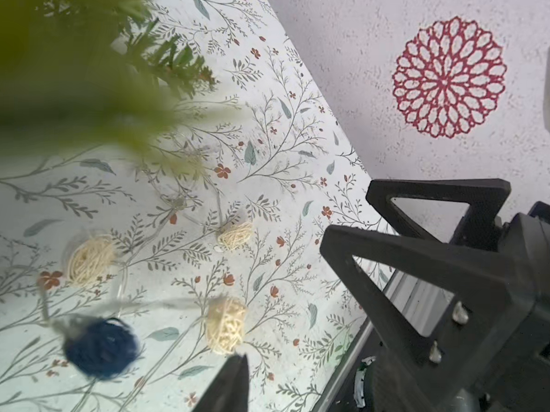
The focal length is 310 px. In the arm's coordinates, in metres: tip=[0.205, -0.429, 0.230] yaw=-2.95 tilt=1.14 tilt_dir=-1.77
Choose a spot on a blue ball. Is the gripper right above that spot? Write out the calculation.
Blue ball: at (104, 351)
Spot straight below the gripper: (138, 380)
Offset right in the image ≈ -0.028 m
Offset up in the image ≈ 0.018 m
Image right, in the arm's axes = (cos(yaw), sin(yaw)) = (cos(-2.95), sin(-2.95)) = (-0.982, -0.190)
Image up, in the arm's axes = (-sin(yaw), cos(yaw)) = (0.190, -0.982)
Move = offset right × image right + offset up × image up = -0.028 × (-0.982, -0.190) + 0.018 × (0.190, -0.982) = (0.031, -0.012) m
Target = tip + move = (0.205, -0.429) + (0.031, -0.012) = (0.236, -0.441) m
Distance to move = √(0.031² + (-0.012)²) = 0.033 m
Lined up (within 0.02 m)? 0.033 ≥ 0.02, so no
